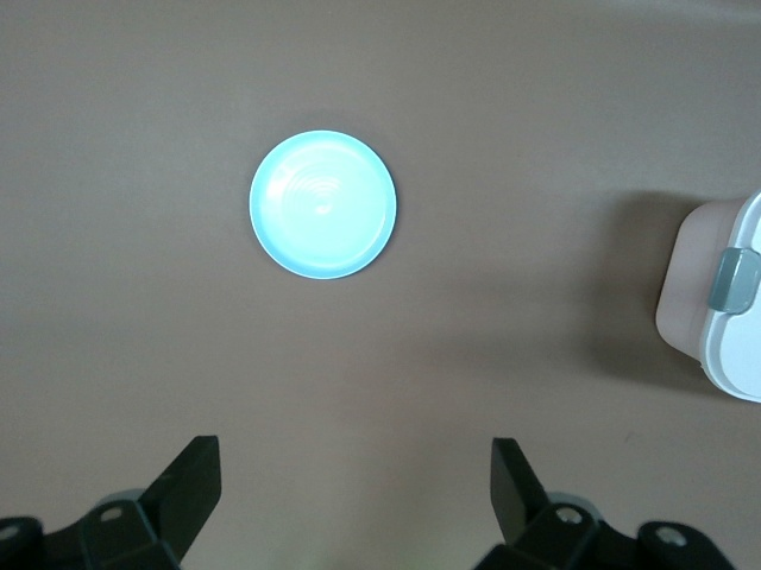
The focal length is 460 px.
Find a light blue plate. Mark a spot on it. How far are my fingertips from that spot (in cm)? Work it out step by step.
Where the fingertips would meet: pixel (355, 464), depth ≈ 16.4 cm
Light blue plate: pixel (324, 196), depth ≈ 59.3 cm
Forward = object depth - fingertip depth = 59.3 - 16.4 = 42.9 cm
Right of the fingertips ≈ -6.7 cm
Down from the fingertips ≈ -18.3 cm
Total distance = sqrt(forward^2 + right^2 + down^2) = sqrt(42.9^2 + (-6.7)^2 + (-18.3)^2) = 47.1 cm
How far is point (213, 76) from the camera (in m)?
0.577
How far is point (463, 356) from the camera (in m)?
0.631
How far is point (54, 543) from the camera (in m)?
0.103
